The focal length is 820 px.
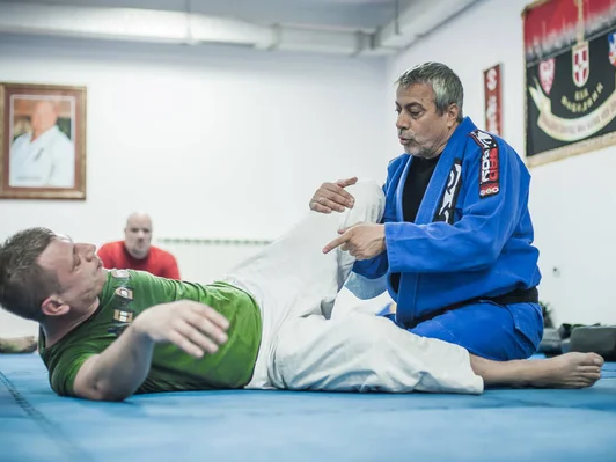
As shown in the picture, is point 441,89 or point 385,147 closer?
point 441,89

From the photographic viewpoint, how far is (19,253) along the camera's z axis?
2.17 metres

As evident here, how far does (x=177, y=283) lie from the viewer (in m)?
2.58

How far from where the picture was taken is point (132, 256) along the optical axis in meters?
6.60

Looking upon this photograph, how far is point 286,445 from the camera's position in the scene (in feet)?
5.04

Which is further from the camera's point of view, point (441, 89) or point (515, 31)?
point (515, 31)

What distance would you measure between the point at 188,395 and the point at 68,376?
36cm

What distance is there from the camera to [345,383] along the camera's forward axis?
246cm

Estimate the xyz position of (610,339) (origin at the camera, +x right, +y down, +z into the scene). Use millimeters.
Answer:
(1647, 592, 4455)

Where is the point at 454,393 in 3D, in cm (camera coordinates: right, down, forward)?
(44, 48, 243)

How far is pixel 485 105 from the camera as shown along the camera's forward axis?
6.68m

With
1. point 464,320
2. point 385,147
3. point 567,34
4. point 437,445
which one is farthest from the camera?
point 385,147

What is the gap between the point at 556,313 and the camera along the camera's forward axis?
5.78m

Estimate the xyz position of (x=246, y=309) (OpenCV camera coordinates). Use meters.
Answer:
(-0.20, 0.25, 2.60)

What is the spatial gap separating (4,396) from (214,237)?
553cm

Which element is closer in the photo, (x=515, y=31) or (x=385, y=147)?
(x=515, y=31)

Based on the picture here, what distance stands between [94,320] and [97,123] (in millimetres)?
5789

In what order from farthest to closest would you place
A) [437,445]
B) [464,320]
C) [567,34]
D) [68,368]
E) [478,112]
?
1. [478,112]
2. [567,34]
3. [464,320]
4. [68,368]
5. [437,445]

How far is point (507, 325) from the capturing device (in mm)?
2679

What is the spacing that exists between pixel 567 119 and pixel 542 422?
163 inches

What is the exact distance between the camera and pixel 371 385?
242cm

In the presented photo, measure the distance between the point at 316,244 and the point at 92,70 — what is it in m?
5.69

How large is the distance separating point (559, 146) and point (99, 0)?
4.36 meters
